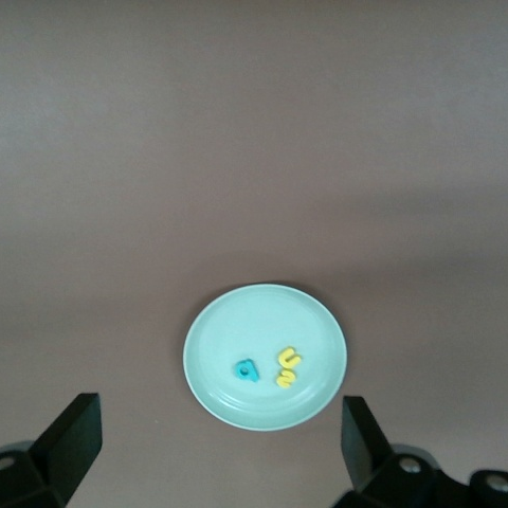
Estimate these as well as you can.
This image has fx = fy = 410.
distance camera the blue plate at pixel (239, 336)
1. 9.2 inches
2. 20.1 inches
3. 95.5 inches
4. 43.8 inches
2
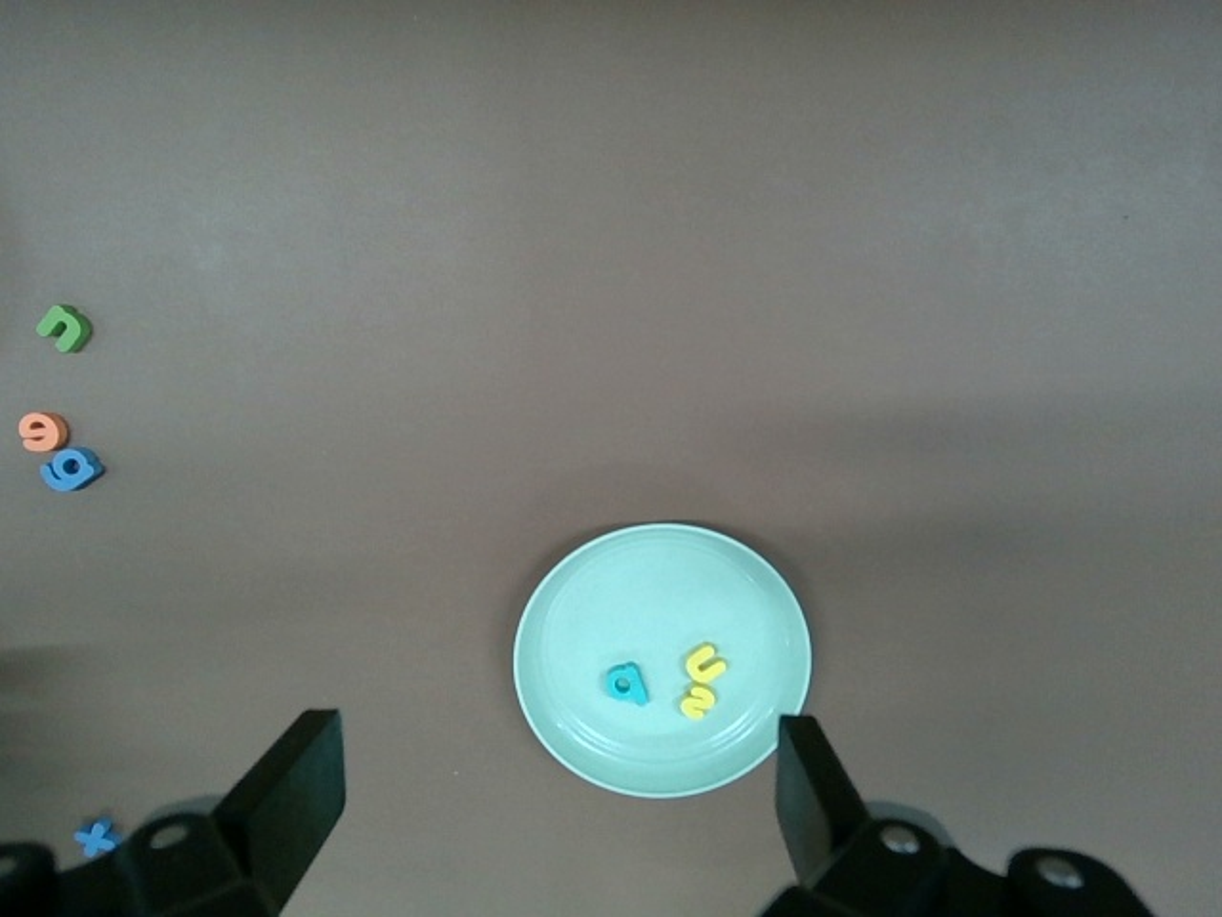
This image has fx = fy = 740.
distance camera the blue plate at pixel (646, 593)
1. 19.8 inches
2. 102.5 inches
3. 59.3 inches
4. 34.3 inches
1
